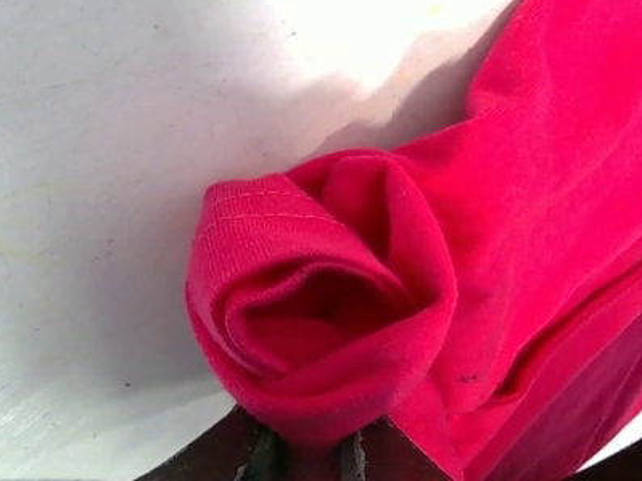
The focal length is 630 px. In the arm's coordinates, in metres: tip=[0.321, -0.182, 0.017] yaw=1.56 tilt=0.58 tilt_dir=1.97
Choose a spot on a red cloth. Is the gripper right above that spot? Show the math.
Red cloth: at (497, 283)
Going straight down, the gripper lands at: (305, 358)
Error right in the image ≈ 0.040 m
Error up in the image ≈ 0.021 m
Image right, in the arm's axes = (cos(yaw), sin(yaw)) = (cos(1.56), sin(1.56)) = (0.011, 1.000)
Image up, in the arm's axes = (-sin(yaw), cos(yaw)) = (-1.000, 0.011)
Move = error right × image right + error up × image up = 0.040 × (0.011, 1.000) + 0.021 × (-1.000, 0.011) = (-0.021, 0.040) m
Goal = tip + move = (0.321, -0.182) + (-0.021, 0.040) = (0.300, -0.142) m
Length of the move = √((-0.021)² + 0.040²) = 0.045 m
Lined up (within 0.02 m)? 0.045 ≥ 0.02, so no
